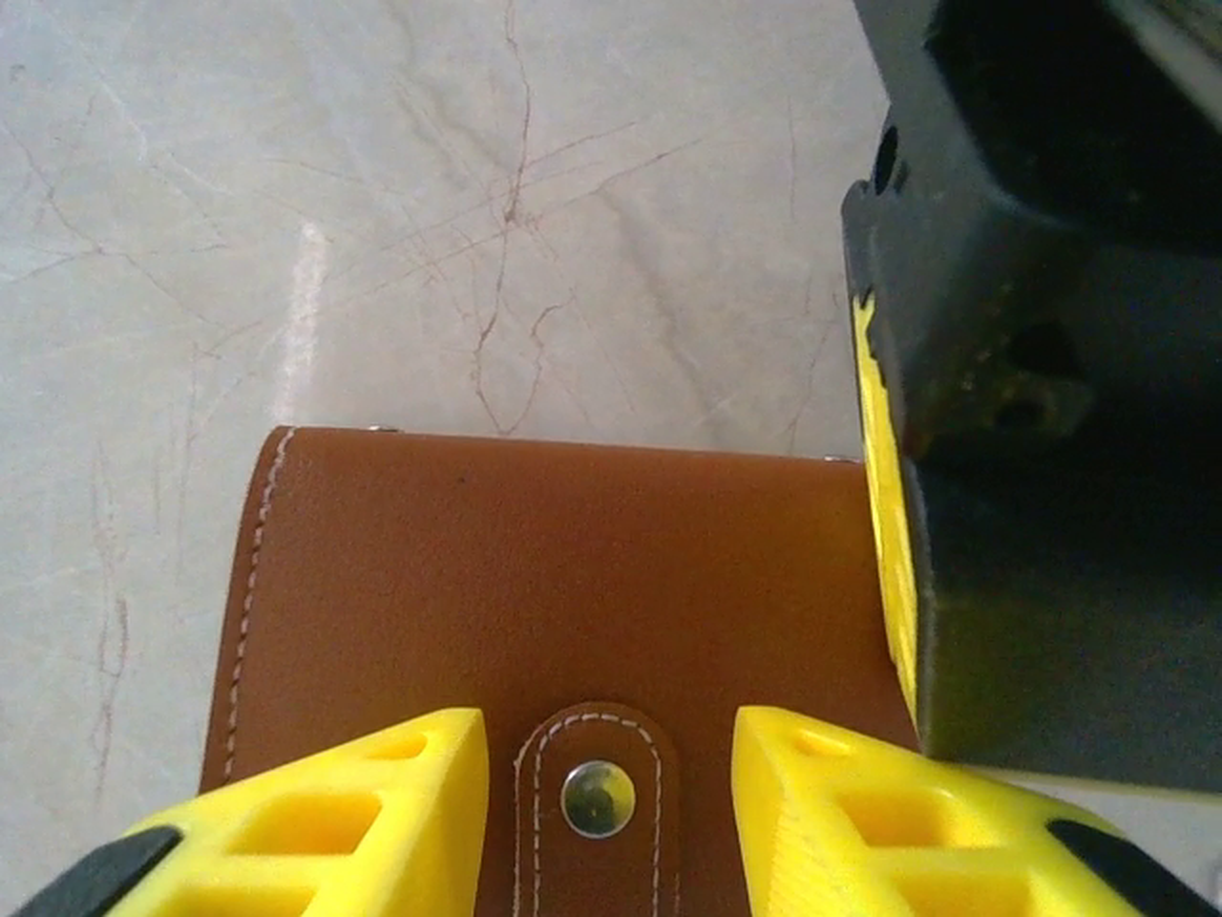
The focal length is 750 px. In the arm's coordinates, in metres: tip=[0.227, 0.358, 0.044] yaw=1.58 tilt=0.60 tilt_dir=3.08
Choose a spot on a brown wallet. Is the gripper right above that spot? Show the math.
Brown wallet: at (600, 597)
Going straight down, the gripper lands at: (614, 744)
Gap right in the image: about -0.001 m
Gap up in the image: about 0.018 m
Image right, in the arm's axes = (cos(yaw), sin(yaw)) = (cos(1.58), sin(1.58)) = (-0.009, 1.000)
Image up, in the arm's axes = (-sin(yaw), cos(yaw)) = (-1.000, -0.009)
Move = gap right * image right + gap up * image up = -0.001 * (-0.009, 1.000) + 0.018 * (-1.000, -0.009) = (-0.018, -0.001) m
Goal = tip + move = (0.227, 0.358) + (-0.018, -0.001) = (0.209, 0.357) m
Distance to move = sqrt((-0.018)^2 + (-0.001)^2) = 0.018 m
Lined up (within 0.02 m)? 0.018 < 0.02, so yes
